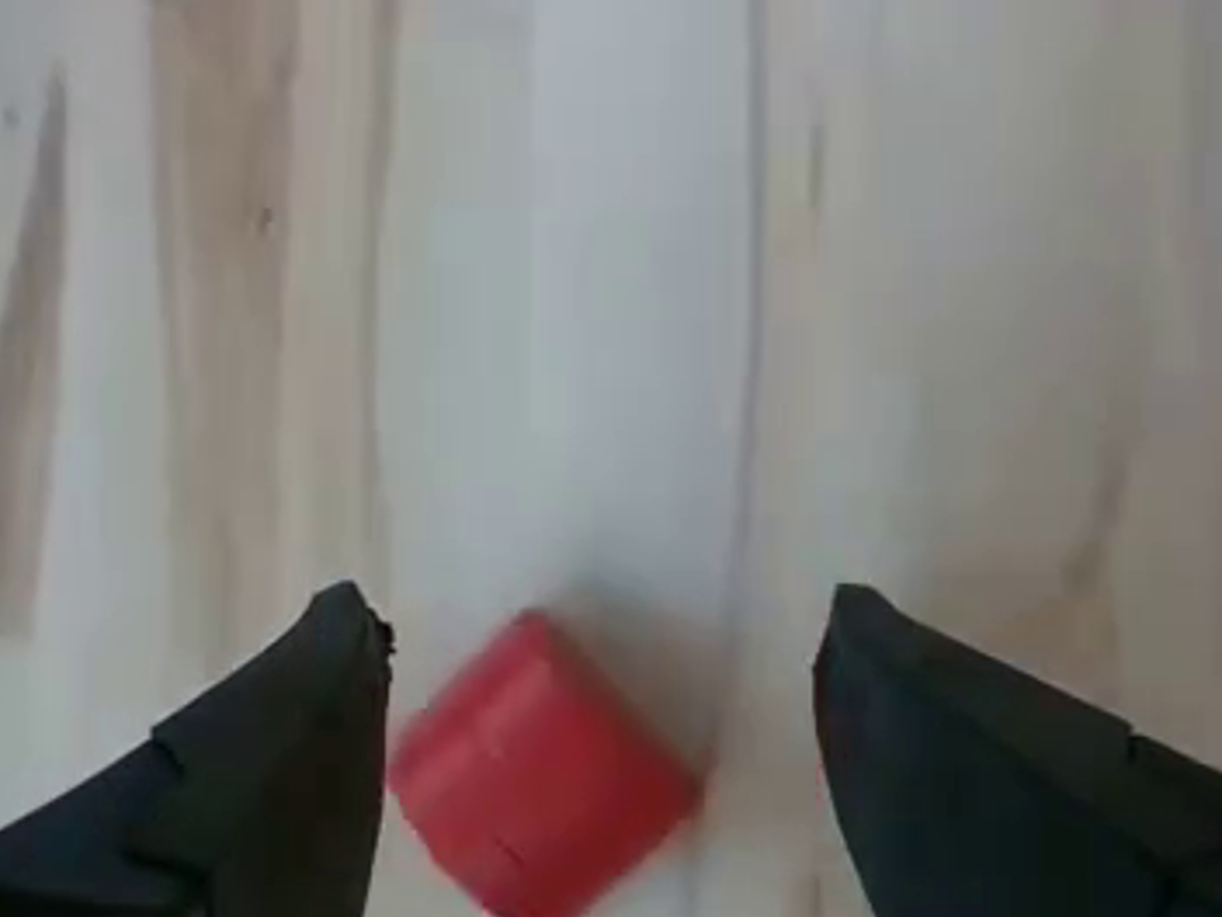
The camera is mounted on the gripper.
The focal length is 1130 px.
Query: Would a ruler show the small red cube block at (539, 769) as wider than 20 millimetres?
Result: Yes.
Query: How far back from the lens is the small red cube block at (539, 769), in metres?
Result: 0.136
